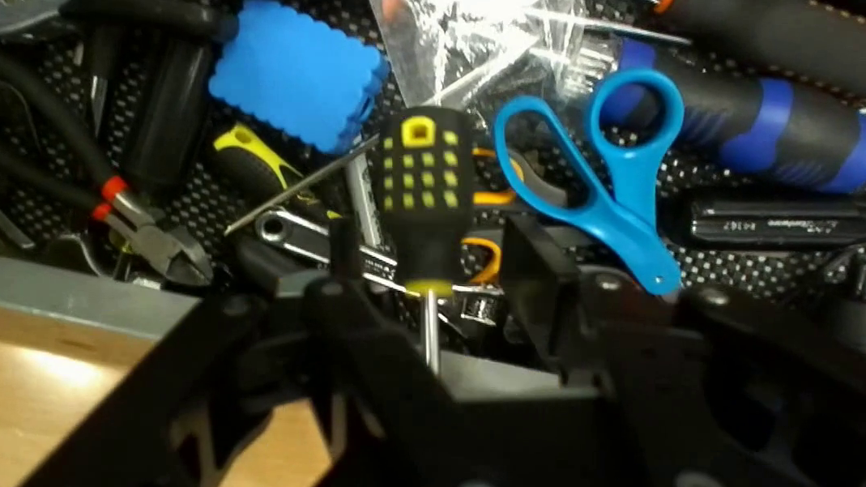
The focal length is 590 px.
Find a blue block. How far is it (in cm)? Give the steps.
Pixel: (299, 72)
Edges: (272, 126), (324, 23)
Apparent size = √((324 − 272)² + (126 − 23)²) = 115 px
Physical size ≈ 4.7 cm
Distance = focal length × physical size ÷ apparent size = 590 × 4.7 ÷ 115 = 24.1 cm
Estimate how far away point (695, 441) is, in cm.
7.8
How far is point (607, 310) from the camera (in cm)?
12.2
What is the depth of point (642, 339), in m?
0.101
